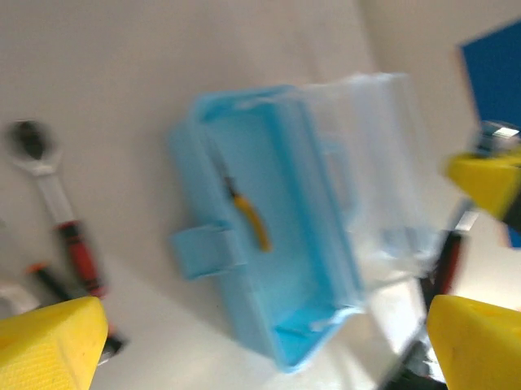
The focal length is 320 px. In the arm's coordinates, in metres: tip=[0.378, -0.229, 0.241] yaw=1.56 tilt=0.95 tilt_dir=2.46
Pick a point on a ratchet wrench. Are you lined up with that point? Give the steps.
Ratchet wrench: at (33, 150)
Going straight down, the gripper lands at: (91, 289)
Offset right in the picture ≈ -0.051 m
Offset up in the picture ≈ 0.101 m
Picture right, in the arm's axes = (cos(yaw), sin(yaw)) = (cos(1.56), sin(1.56)) = (0.011, 1.000)
Picture up, in the arm's axes = (-sin(yaw), cos(yaw)) = (-1.000, 0.011)
Move = offset right × picture right + offset up × picture up = -0.051 × (0.011, 1.000) + 0.101 × (-1.000, 0.011) = (-0.102, -0.050) m
New position = tip + move = (0.378, -0.229) + (-0.102, -0.050) = (0.276, -0.279) m
Length of the move = √((-0.102)² + (-0.050)²) = 0.114 m
Lined up (within 0.02 m)? 0.114 ≥ 0.02, so no
